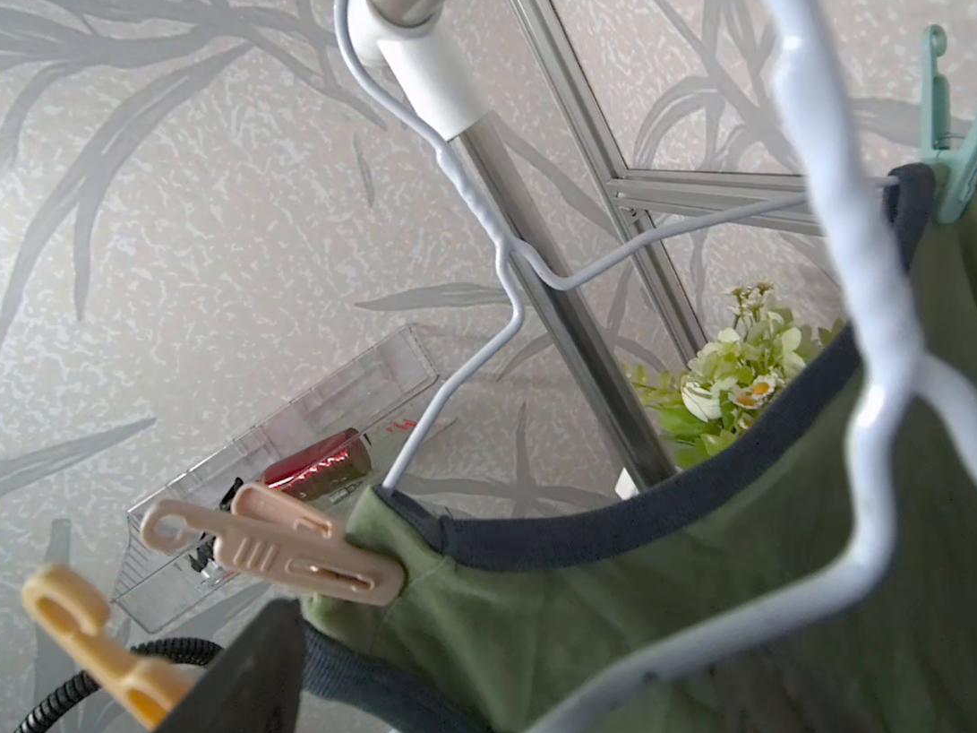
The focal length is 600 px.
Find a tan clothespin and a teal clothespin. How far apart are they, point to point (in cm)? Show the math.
Tan clothespin: at (282, 542), depth ≈ 17.6 cm
Teal clothespin: at (968, 158), depth ≈ 24.1 cm
Difference in the image plane ≈ 27.6 cm
Depth difference = 24.1 − 17.6 = 6.5 cm
Distance = √(difference in the image plane² + depth difference²) = √(27.6² + 6.5²) = 28.4 cm
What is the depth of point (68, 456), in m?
0.622
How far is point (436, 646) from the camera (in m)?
0.203
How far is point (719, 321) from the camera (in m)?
0.754
